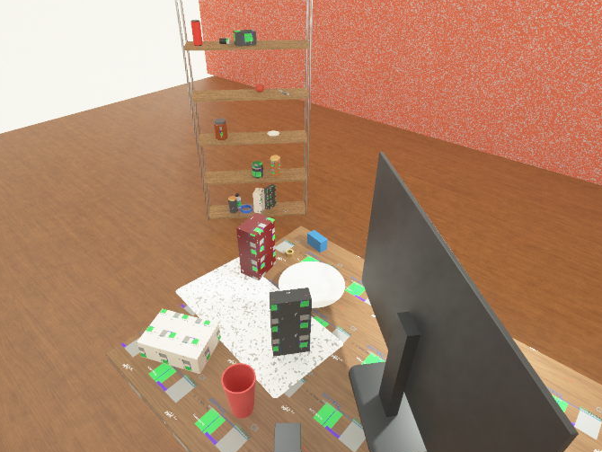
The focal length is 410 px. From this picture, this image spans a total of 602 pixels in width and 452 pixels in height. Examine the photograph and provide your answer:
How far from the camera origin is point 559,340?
222.1cm

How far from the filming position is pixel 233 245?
9.318 feet

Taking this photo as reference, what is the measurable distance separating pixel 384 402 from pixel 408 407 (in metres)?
0.060

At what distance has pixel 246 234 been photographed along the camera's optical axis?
3.762 feet

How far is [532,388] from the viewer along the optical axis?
439mm

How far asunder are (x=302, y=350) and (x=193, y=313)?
326mm

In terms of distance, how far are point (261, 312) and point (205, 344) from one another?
205 millimetres

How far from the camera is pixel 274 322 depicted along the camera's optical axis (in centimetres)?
93.7

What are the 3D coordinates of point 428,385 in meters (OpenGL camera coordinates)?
(0.221, -0.279, -0.711)

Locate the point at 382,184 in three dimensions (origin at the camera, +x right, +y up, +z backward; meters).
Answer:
(0.173, 0.087, -0.873)

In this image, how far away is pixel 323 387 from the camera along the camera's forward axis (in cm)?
94.5

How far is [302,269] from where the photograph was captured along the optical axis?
125.7 centimetres

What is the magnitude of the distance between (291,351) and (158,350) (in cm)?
31.9

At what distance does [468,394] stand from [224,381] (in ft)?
1.594

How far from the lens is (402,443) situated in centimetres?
83.5

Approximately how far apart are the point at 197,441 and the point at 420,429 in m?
0.452

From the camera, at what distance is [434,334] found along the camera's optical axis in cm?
67.1

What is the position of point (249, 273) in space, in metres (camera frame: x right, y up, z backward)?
(-0.158, -0.146, -1.235)
